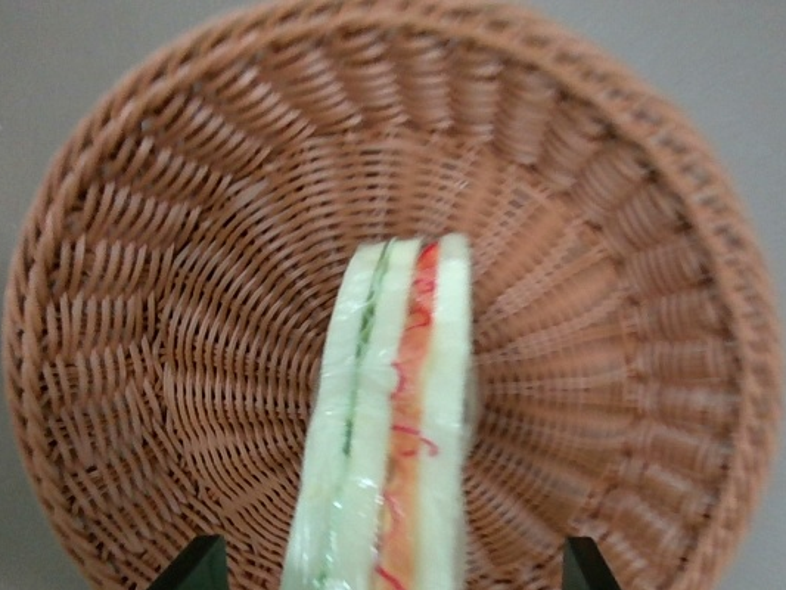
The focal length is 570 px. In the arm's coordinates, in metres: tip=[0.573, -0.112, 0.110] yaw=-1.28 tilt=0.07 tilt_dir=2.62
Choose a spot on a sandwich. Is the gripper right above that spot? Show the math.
Sandwich: at (385, 474)
Going straight down, the gripper lands at: (401, 538)
Offset right in the picture ≈ -0.006 m
Offset up in the picture ≈ 0.015 m
Picture right, in the arm's axes = (cos(yaw), sin(yaw)) = (cos(-1.28), sin(-1.28)) = (0.287, -0.958)
Picture up, in the arm's axes = (-sin(yaw), cos(yaw)) = (0.958, 0.287)
Move = offset right * picture right + offset up * picture up = -0.006 * (0.287, -0.958) + 0.015 * (0.958, 0.287) = (0.013, 0.010) m
Goal = tip + move = (0.573, -0.112) + (0.013, 0.010) = (0.586, -0.102) m
Distance to move = sqrt(0.013^2 + 0.010^2) = 0.016 m
Lined up (within 0.02 m)? 0.016 < 0.02, so yes
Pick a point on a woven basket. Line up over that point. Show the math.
Woven basket: at (188, 294)
Going straight down, the gripper lands at: (401, 538)
Offset right in the picture ≈ -0.105 m
Offset up in the picture ≈ 0.063 m
Picture right, in the arm's axes = (cos(yaw), sin(yaw)) = (cos(-1.28), sin(-1.28)) = (0.287, -0.958)
Picture up, in the arm's axes = (-sin(yaw), cos(yaw)) = (0.958, 0.287)
Move = offset right * picture right + offset up * picture up = -0.105 * (0.287, -0.958) + 0.063 * (0.958, 0.287) = (0.030, 0.119) m
Goal = tip + move = (0.573, -0.112) + (0.030, 0.119) = (0.603, 0.007) m
Distance to move = sqrt(0.030^2 + 0.119^2) = 0.123 m
Already lined up (within 0.02 m)? 0.123 >= 0.02, so no
